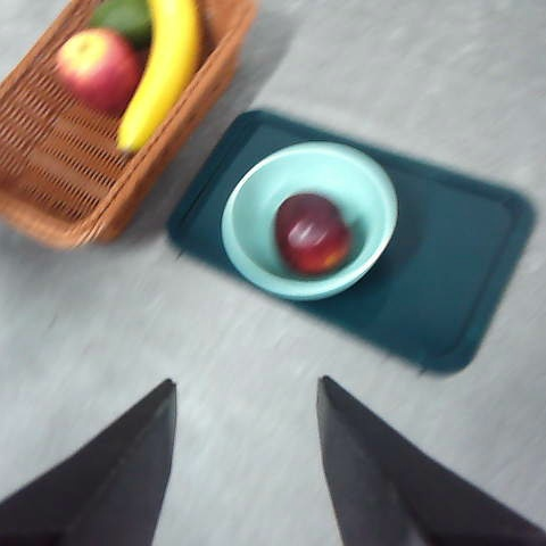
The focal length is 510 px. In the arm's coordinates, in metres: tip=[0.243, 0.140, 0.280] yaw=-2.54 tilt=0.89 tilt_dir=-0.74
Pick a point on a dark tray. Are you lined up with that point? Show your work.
Dark tray: pixel (452, 262)
Where the gripper would land if it went straight down: (342, 493)
Error right in the picture ≈ 0.095 m
Error up in the picture ≈ 0.159 m
Picture right, in the arm's axes = (cos(yaw), sin(yaw)) = (cos(-2.54), sin(-2.54)) = (-0.824, -0.566)
Picture up, in the arm's axes = (-sin(yaw), cos(yaw)) = (0.566, -0.824)
Move = error right · picture right + error up · picture up = 0.095 · (-0.824, -0.566) + 0.159 · (0.566, -0.824) = (0.012, -0.185) m
New position = tip + move = (0.243, 0.140) + (0.012, -0.185) = (0.255, -0.045) m
Length of the move = √(0.012² + (-0.185)²) = 0.185 m
Lined up (within 0.02 m)? 0.185 ≥ 0.02, so no
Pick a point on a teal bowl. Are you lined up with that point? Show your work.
Teal bowl: pixel (253, 217)
Where the gripper would land if it went straight down: (342, 493)
Error right in the picture ≈ -0.050 m
Error up in the picture ≈ 0.194 m
Picture right, in the arm's axes = (cos(yaw), sin(yaw)) = (cos(-2.54), sin(-2.54)) = (-0.824, -0.566)
Picture up, in the arm's axes = (-sin(yaw), cos(yaw)) = (0.566, -0.824)
Move = error right · picture right + error up · picture up = -0.050 · (-0.824, -0.566) + 0.194 · (0.566, -0.824) = (0.151, -0.132) m
New position = tip + move = (0.243, 0.140) + (0.151, -0.132) = (0.394, 0.008) m
Length of the move = √(0.151² + (-0.132)²) = 0.201 m
Lined up (within 0.02 m)? 0.201 ≥ 0.02, so no
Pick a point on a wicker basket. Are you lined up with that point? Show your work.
Wicker basket: pixel (54, 159)
Where the gripper would land if it went straight down: (342, 493)
Error right in the picture ≈ -0.254 m
Error up in the picture ≈ 0.302 m
Picture right, in the arm's axes = (cos(yaw), sin(yaw)) = (cos(-2.54), sin(-2.54)) = (-0.824, -0.566)
Picture up, in the arm's axes = (-sin(yaw), cos(yaw)) = (0.566, -0.824)
Move = error right · picture right + error up · picture up = -0.254 · (-0.824, -0.566) + 0.302 · (0.566, -0.824) = (0.380, -0.105) m
New position = tip + move = (0.243, 0.140) + (0.380, -0.105) = (0.623, 0.035) m
Length of the move = √(0.380² + (-0.105)²) = 0.394 m
Lined up (within 0.02 m)? 0.394 ≥ 0.02, so no
